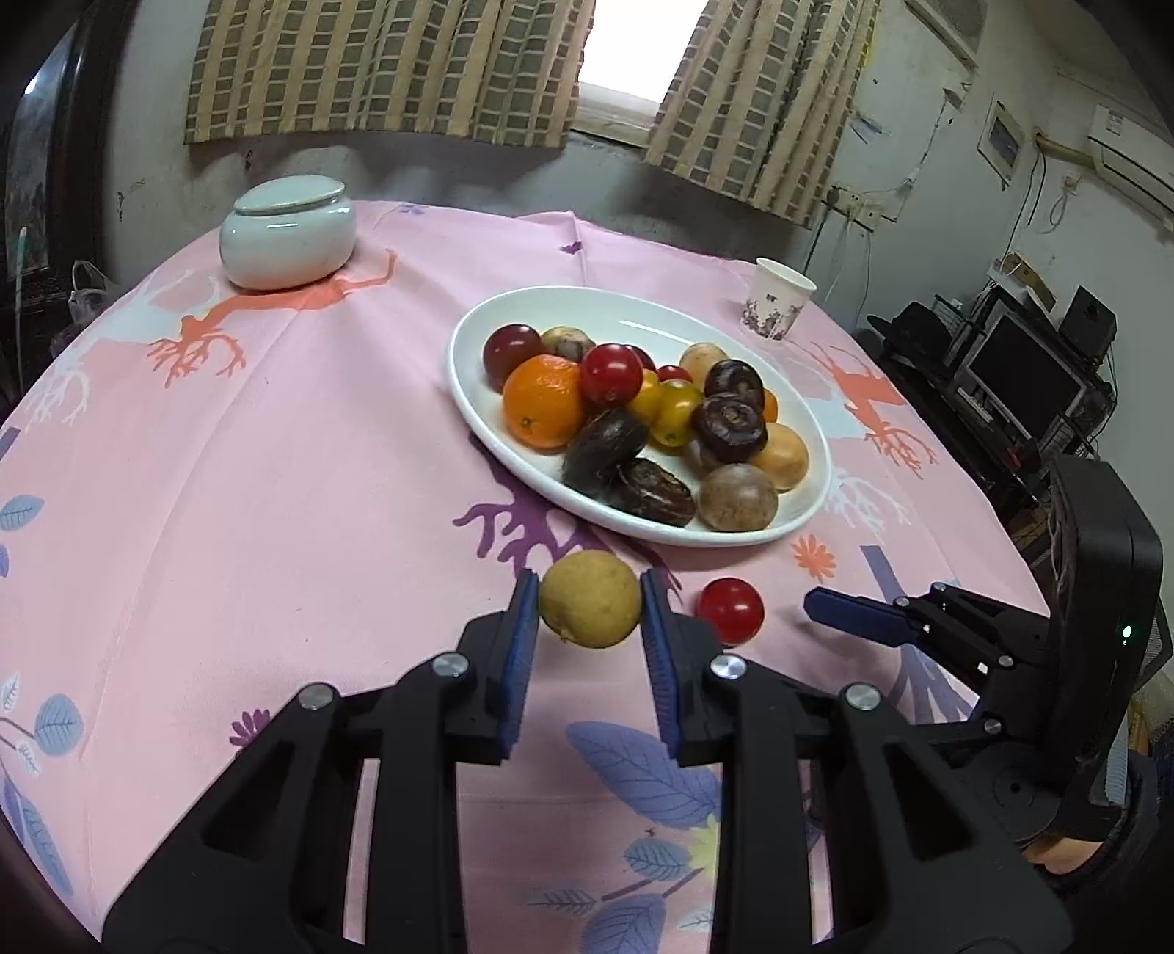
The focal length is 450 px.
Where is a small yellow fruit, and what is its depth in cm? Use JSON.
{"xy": [588, 597], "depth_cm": 10.8}
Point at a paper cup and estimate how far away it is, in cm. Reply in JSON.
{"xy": [780, 293], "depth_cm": 40.6}
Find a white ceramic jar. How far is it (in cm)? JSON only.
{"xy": [291, 230], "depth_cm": 26.9}
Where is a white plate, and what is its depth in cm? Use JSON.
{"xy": [609, 316], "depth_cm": 35.1}
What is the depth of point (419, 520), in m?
0.192
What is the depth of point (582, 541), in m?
0.198
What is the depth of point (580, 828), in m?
0.118
